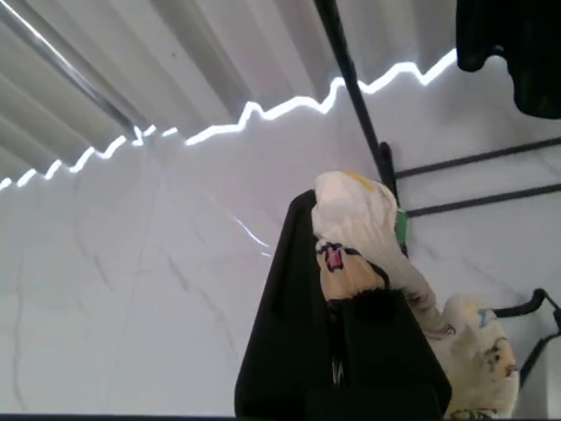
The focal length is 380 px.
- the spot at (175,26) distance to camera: 1.16 meters.
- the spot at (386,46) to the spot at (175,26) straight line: 0.67 meters.
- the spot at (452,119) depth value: 1.15 meters.
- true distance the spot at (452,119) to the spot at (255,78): 0.67 meters.
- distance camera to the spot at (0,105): 1.50 meters.
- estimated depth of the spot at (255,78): 1.35 meters.
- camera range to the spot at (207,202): 1.35 meters.
